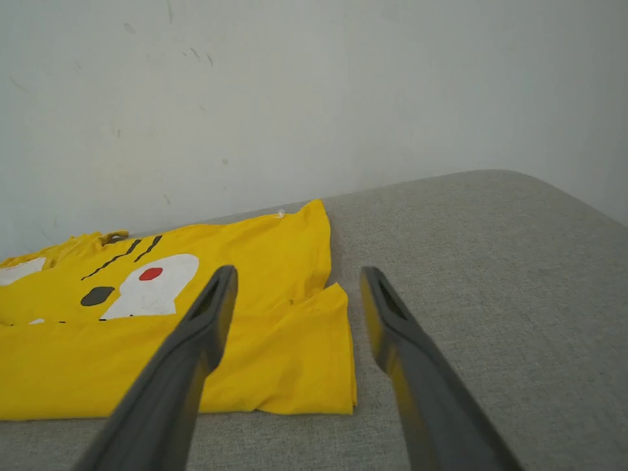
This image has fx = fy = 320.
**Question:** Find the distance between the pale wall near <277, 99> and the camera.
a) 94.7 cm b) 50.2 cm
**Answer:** b

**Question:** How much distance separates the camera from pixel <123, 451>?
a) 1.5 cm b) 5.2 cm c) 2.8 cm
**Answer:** b

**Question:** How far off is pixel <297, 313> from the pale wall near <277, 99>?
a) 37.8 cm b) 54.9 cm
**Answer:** a

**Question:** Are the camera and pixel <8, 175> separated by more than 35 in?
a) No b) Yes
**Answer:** a

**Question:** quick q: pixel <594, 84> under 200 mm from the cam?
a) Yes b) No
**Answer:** b

